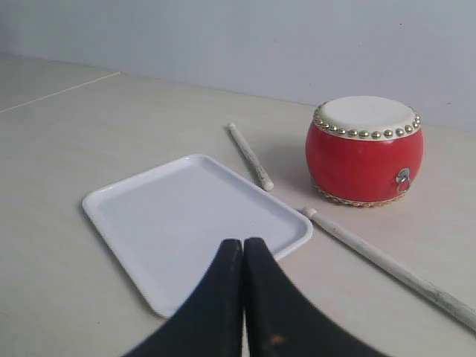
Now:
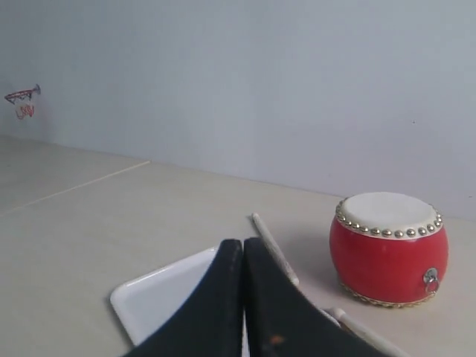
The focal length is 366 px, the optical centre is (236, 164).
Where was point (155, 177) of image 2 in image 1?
[125, 88]
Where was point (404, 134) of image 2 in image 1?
[389, 37]
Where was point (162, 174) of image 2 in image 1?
[133, 85]
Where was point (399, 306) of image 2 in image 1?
[370, 206]
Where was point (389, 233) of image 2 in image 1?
[366, 135]
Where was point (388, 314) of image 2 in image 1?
[359, 213]
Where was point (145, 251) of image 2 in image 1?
[117, 161]
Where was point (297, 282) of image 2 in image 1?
[271, 187]
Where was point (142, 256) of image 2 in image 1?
[115, 165]
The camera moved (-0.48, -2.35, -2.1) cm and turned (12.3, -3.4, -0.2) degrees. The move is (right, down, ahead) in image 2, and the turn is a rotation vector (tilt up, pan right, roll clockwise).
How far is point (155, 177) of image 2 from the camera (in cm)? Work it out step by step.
Match in image 1: (125, 88)
Lens distortion: small
Without the rotation = (125, 88) rotated by (-12.3, 3.4, 0.2) degrees = (151, 168)
Disparity in y = 168 - 177 = -9 px, too small to triangulate
Estimated depth ≈ 98.9 cm
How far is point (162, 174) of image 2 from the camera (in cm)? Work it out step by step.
Match in image 1: (133, 85)
Lens distortion: small
Without the rotation = (133, 85) rotated by (-12.3, 3.4, 0.2) degrees = (158, 165)
Disparity in y = 165 - 174 = -9 px, too small to triangulate
Estimated depth ≈ 100.5 cm
